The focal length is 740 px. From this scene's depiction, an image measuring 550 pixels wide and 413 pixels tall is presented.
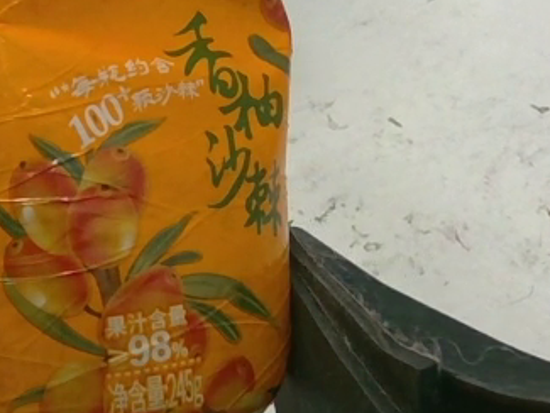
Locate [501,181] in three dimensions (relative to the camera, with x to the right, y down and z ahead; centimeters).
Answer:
(13.5, -1.6, 49.1)

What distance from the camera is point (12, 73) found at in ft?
0.291

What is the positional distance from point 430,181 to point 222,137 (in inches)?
16.10

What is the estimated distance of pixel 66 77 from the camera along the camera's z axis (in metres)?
0.091

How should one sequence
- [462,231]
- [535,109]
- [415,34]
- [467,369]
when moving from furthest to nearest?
[415,34]
[535,109]
[462,231]
[467,369]

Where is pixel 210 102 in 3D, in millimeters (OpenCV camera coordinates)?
(-9, -14, 100)

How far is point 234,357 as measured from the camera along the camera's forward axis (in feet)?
0.339

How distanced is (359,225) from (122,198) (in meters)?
0.391

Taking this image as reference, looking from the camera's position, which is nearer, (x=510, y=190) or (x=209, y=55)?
(x=209, y=55)

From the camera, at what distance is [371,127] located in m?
0.538

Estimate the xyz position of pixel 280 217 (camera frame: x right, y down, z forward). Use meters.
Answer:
(0.000, 0.002, 0.112)

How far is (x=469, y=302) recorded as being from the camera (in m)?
0.436

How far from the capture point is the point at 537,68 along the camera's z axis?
1.833 ft

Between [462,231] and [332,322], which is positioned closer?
[332,322]

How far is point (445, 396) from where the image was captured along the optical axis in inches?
2.95

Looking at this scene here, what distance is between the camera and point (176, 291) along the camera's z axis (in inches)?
3.87

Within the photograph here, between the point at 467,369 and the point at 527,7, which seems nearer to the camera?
the point at 467,369

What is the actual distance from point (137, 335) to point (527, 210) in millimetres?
412

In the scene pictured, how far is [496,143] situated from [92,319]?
1.491ft

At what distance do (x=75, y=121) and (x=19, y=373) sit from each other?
0.110 ft

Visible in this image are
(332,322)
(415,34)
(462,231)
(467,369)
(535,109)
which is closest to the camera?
(467,369)

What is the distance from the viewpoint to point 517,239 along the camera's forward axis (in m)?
0.461

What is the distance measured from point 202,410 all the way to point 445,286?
359 mm
